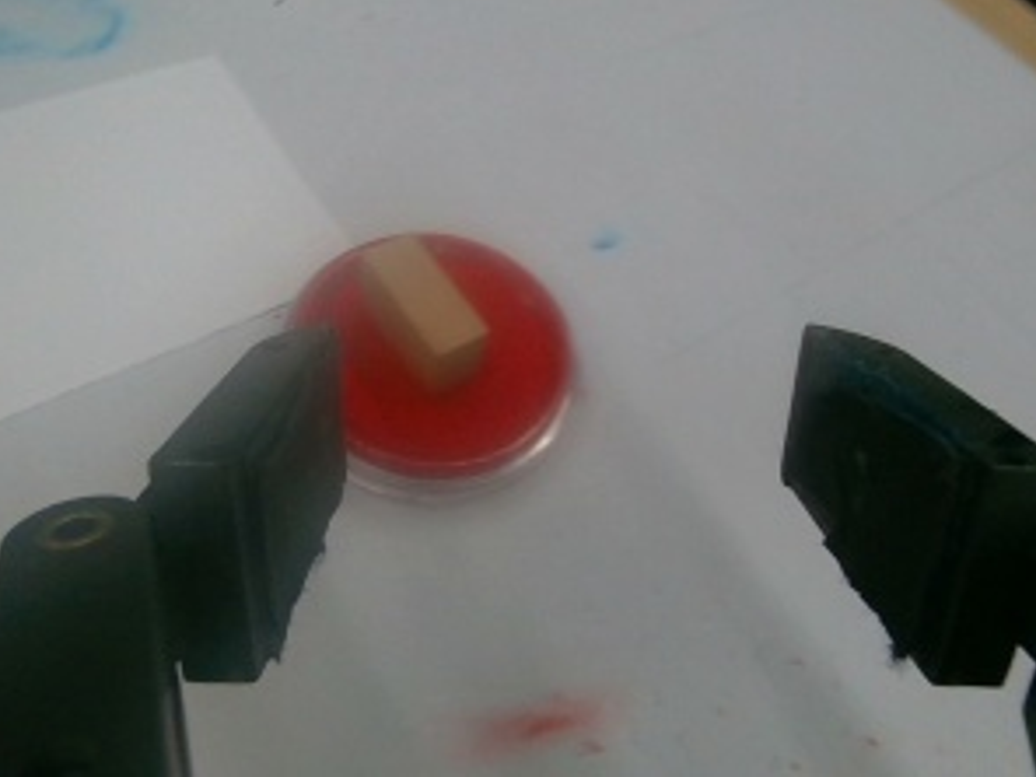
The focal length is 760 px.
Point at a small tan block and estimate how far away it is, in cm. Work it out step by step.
Pixel: (432, 327)
Edges: (373, 246), (472, 377)
Apparent size = √((472 - 373)² + (377 - 246)²) = 164 px
True size ≈ 4.1 cm
Distance from the camera = focal length · true size / apparent size = 760 · 4.1 / 164 = 19.0 cm
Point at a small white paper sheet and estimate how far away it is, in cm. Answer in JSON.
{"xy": [8, 250], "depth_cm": 21.0}
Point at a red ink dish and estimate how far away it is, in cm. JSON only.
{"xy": [442, 442], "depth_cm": 19.0}
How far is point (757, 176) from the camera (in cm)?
28.6
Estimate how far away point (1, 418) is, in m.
0.186
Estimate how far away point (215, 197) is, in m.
0.233
